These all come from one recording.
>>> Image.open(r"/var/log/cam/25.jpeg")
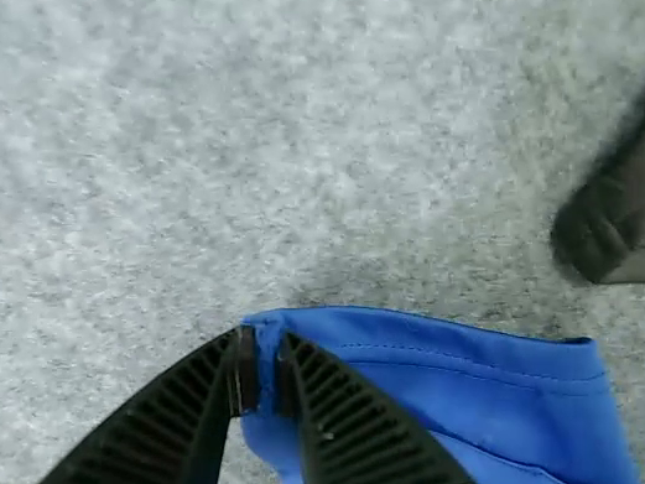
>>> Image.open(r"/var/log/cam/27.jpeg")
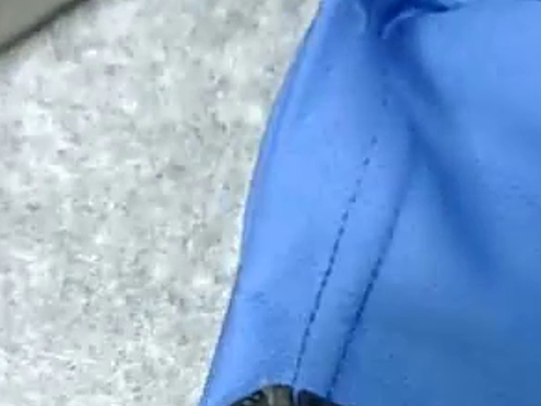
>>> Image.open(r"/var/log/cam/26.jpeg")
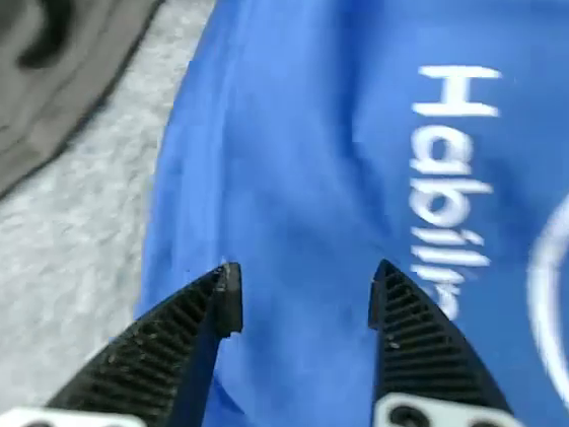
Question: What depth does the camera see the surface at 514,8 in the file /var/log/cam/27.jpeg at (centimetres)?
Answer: Approximately 11.9 cm.

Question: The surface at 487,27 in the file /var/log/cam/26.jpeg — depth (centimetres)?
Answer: Approximately 14.7 cm.

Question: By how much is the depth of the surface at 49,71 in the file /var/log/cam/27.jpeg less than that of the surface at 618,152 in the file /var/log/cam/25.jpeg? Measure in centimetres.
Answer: 2.1 cm.

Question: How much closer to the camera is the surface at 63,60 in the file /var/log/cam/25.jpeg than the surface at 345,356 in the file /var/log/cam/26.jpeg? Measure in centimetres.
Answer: 2.3 cm.

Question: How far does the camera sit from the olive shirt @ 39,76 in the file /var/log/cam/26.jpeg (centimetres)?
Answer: Approximately 14.8 cm.

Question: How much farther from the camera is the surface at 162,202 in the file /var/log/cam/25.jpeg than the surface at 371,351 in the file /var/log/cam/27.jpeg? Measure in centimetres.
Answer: 2.3 cm.

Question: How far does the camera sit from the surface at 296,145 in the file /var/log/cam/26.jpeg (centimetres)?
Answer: Approximately 14.7 cm.

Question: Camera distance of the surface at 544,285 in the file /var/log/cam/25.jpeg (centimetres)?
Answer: Approximately 16.7 cm.

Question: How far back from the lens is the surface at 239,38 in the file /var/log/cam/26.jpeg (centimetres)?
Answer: Approximately 15.0 cm.

